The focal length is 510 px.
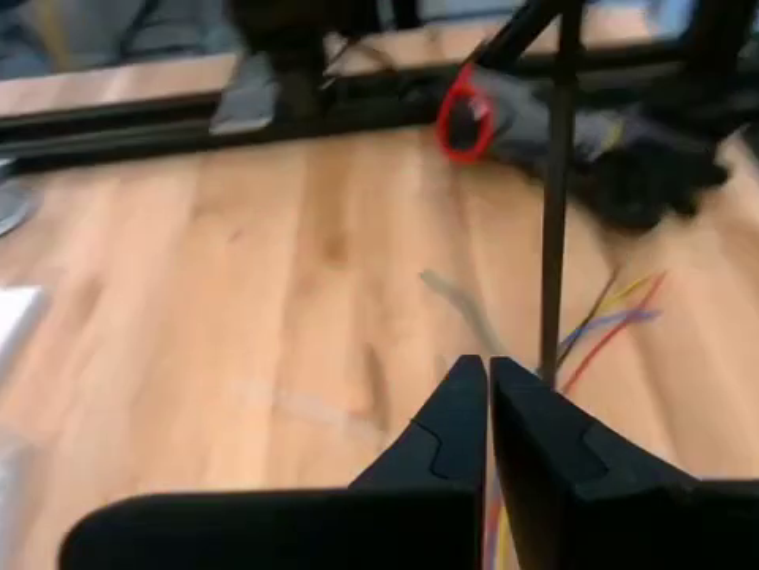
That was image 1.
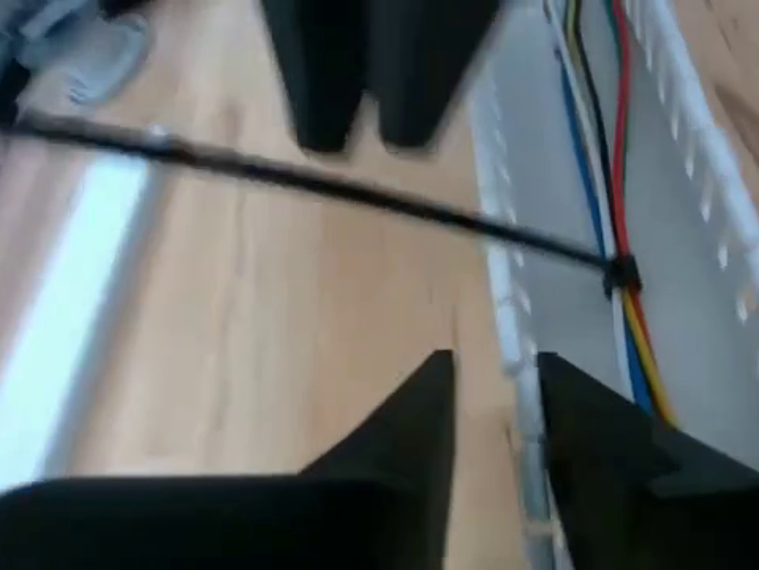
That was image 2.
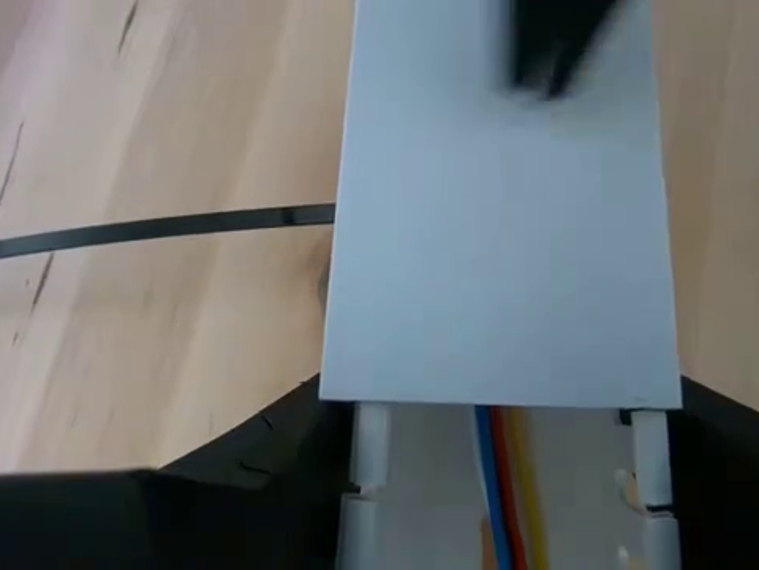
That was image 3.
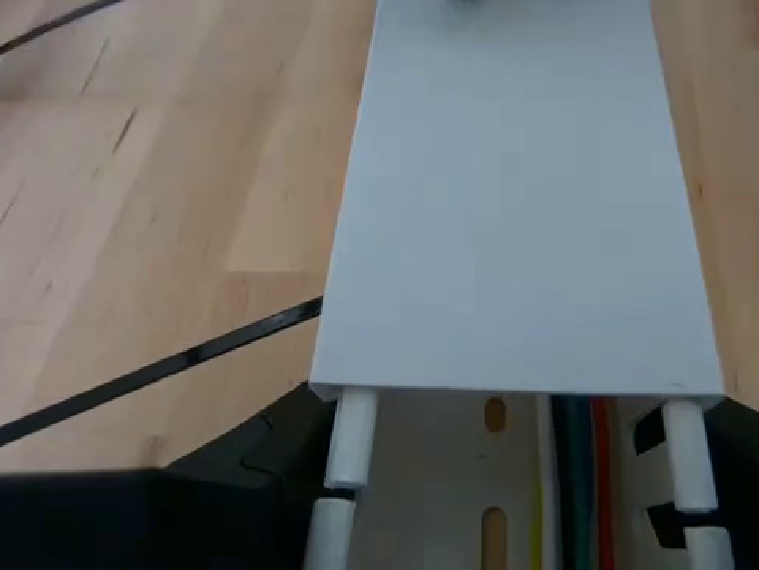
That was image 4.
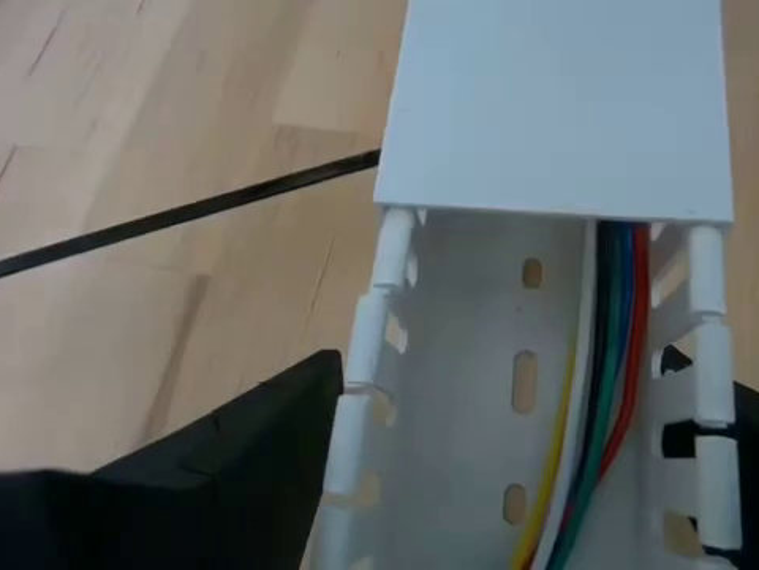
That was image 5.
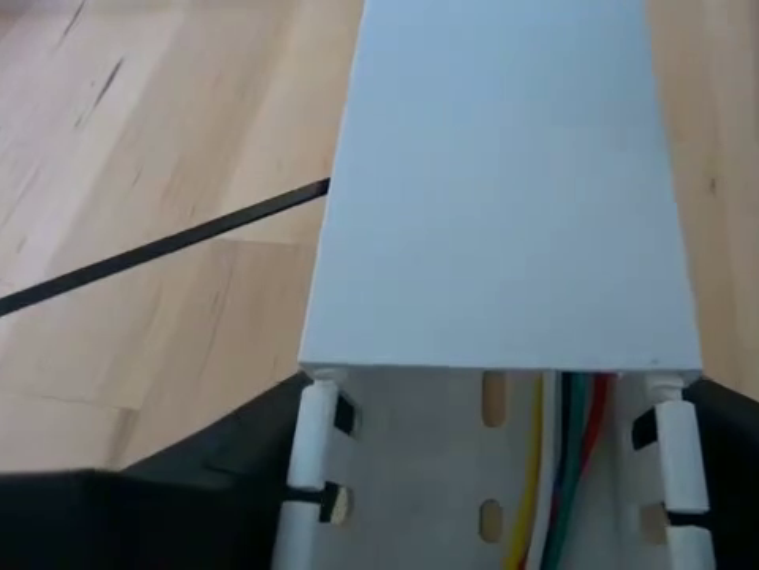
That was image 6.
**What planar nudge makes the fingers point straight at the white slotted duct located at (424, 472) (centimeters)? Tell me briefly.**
The move is 1.7 cm to the left and 2.2 cm down.

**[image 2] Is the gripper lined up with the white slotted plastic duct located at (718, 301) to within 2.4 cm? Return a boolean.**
false

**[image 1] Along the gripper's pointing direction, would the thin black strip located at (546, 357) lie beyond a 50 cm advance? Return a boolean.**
false

